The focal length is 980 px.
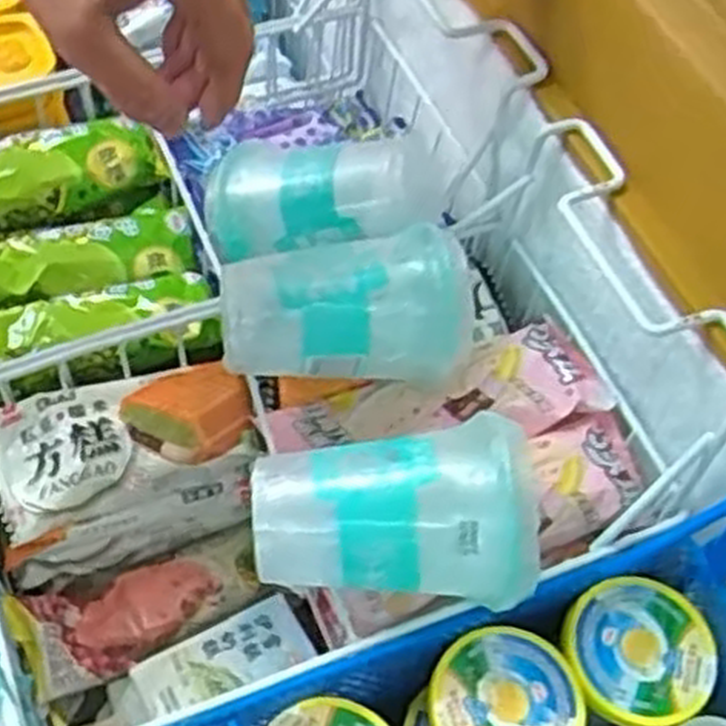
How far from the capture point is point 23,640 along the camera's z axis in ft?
1.735

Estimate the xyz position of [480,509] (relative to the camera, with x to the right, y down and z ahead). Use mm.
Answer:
(52, 67, 449)

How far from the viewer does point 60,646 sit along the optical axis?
0.535 meters

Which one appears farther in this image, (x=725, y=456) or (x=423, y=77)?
(x=423, y=77)

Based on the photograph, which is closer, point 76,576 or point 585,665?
point 585,665

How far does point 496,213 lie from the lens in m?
0.614

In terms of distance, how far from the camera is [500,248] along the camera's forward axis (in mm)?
625

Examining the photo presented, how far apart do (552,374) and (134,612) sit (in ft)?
0.915

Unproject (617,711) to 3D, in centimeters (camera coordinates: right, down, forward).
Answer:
(12.6, 17.4, 50.0)

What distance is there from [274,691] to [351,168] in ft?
0.970

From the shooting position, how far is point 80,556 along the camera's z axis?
0.572 metres

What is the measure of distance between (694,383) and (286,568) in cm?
22.1

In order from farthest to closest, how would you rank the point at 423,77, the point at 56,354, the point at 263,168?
1. the point at 423,77
2. the point at 263,168
3. the point at 56,354

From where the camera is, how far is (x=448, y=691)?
0.490m

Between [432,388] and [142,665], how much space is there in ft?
0.744

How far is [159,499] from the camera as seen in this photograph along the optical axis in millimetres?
566

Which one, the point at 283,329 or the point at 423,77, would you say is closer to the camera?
the point at 283,329

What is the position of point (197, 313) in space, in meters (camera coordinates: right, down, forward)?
(-0.097, -0.029, 0.564)

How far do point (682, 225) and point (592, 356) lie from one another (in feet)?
0.300

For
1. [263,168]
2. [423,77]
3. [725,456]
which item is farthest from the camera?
[423,77]

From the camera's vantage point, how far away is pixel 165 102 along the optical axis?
403 millimetres

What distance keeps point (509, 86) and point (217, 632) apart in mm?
356

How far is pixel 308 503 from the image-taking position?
0.451m
